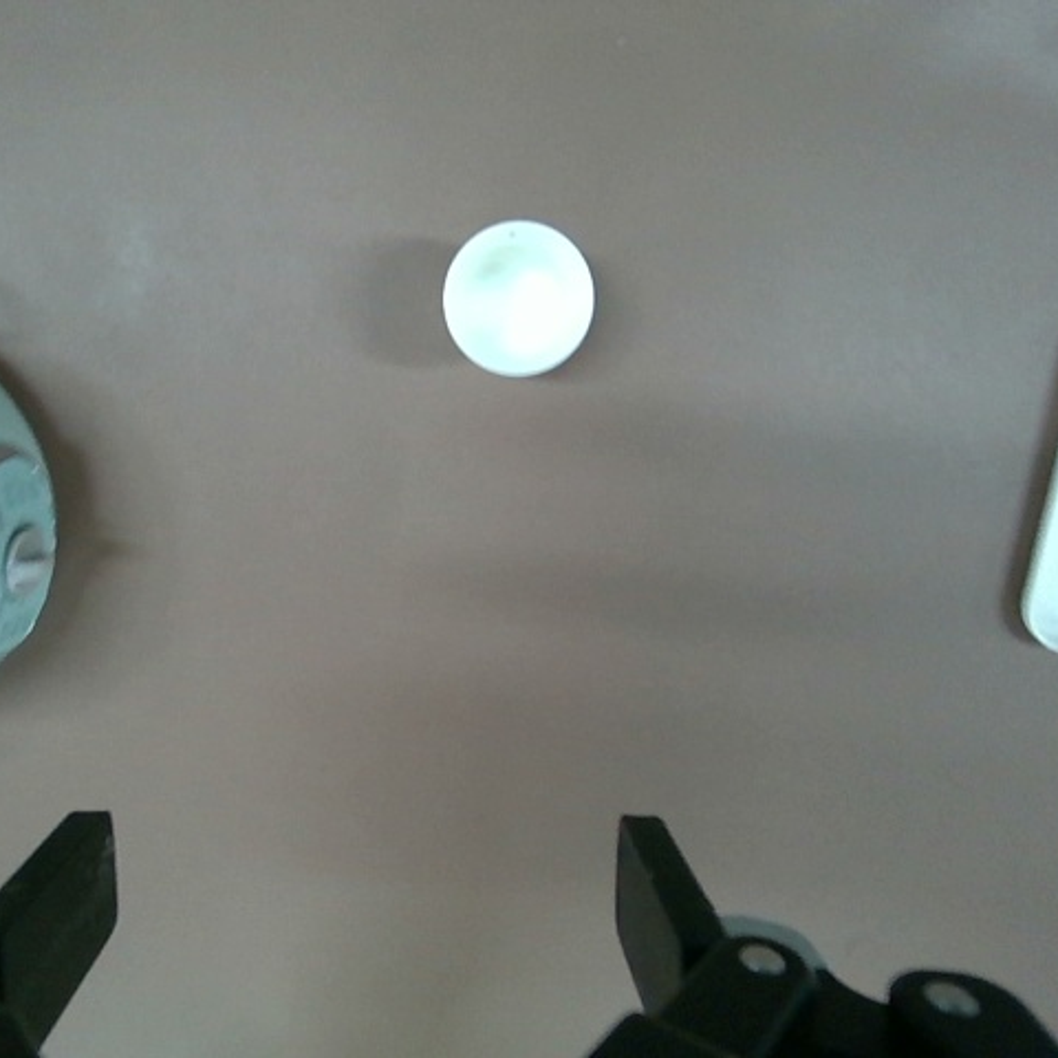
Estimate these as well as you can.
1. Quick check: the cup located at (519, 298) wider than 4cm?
Yes
